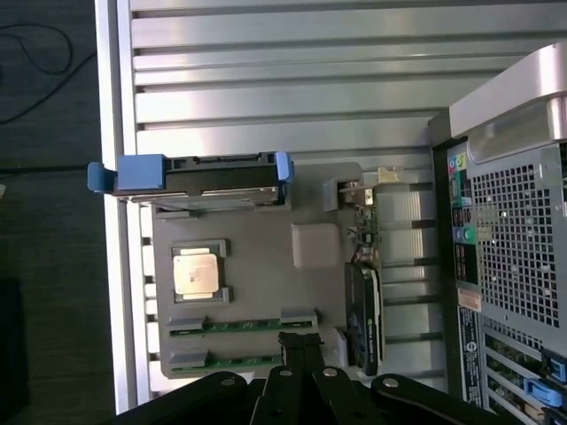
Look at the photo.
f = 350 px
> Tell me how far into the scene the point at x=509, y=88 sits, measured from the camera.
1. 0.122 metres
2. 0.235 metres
2
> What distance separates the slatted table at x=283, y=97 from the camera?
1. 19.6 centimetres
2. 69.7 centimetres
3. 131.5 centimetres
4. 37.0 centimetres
4
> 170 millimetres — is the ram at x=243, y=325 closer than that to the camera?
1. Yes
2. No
2
